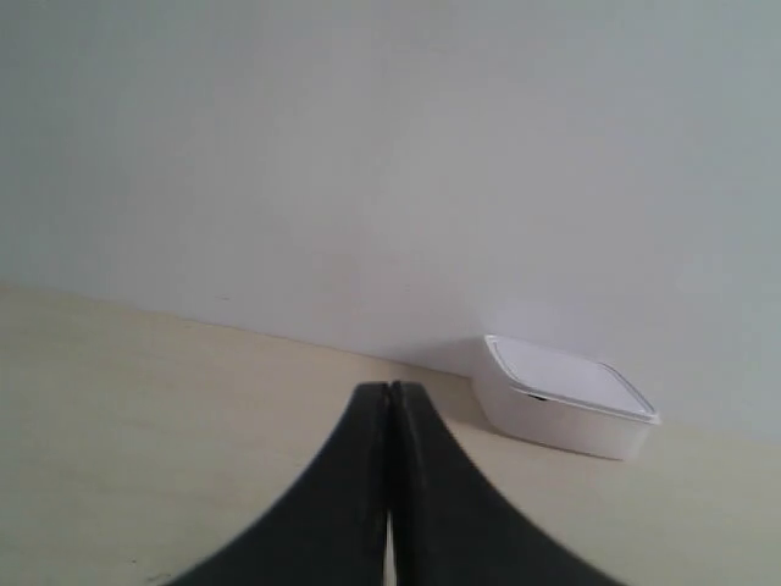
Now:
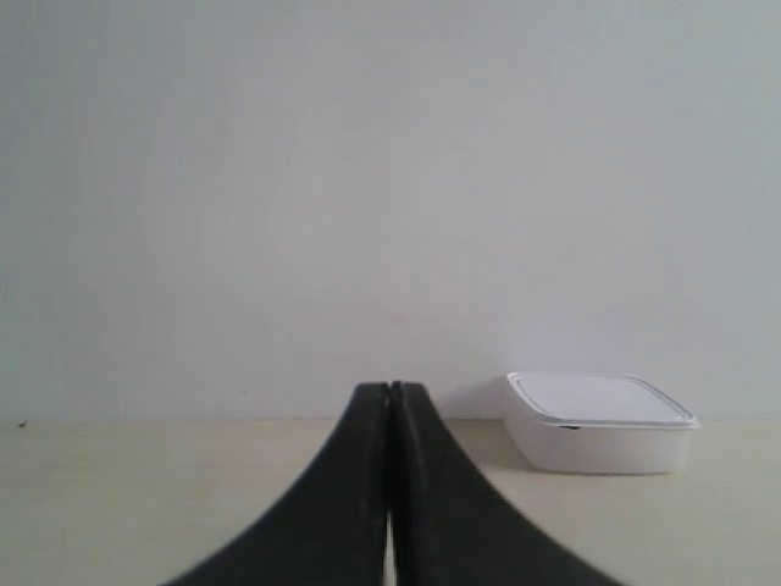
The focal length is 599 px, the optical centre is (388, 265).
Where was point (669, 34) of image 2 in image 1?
[729, 28]
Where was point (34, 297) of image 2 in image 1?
[25, 159]
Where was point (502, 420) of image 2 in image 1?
[471, 378]
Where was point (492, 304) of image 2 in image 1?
[487, 265]
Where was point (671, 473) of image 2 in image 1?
[623, 460]
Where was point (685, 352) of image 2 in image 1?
[660, 349]
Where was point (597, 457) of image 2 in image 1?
[557, 431]
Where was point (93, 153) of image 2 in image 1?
[112, 19]
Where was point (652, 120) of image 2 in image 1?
[690, 113]
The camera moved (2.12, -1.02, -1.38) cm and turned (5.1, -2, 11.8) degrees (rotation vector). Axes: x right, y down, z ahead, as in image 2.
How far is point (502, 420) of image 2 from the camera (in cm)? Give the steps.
In image 1: (471, 378)
Lens distortion: small
Without the rotation = (471, 378) rotated by (-5.1, 2, -11.8) degrees = (522, 413)
Parallax in x = 522 − 502 = 20 px
Pixels from centre = 522 − 388 = 134 px
Depth = (focal length × move right − pixels from centre × move ahead) / parallax = (599 × 2.12 − 134 × (-1.38)) / 20 = (1269.88 − (-184.92)) / 20 = 1454.8 / 20 = 72.7 cm
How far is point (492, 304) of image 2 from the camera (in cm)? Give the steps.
In image 1: (487, 265)
Lens distortion: small
Without the rotation = (487, 265) rotated by (-5.1, 2, -11.8) degrees = (512, 296)
Parallax in x = 512 − 492 = 20 px
Pixels from centre = 512 − 388 = 124 px
Depth = (focal length × move right − pixels from centre × move ahead) / parallax = (599 × 2.12 − 124 × (-1.38)) / 20 = (1269.88 − (-171.12)) / 20 = 1441 / 20 = 72.0 cm
